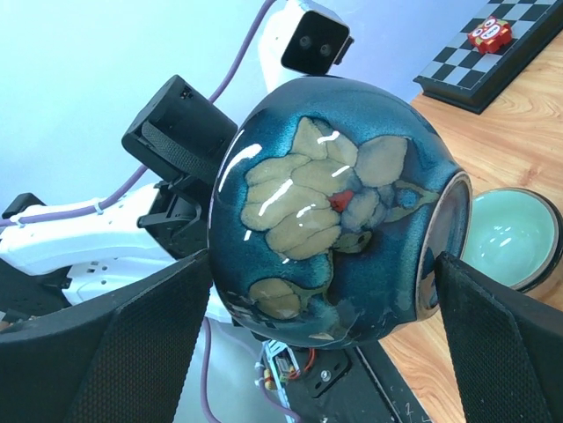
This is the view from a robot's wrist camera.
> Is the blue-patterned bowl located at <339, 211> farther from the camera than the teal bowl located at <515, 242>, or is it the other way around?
the teal bowl
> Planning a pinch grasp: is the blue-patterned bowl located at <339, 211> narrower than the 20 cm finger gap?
yes
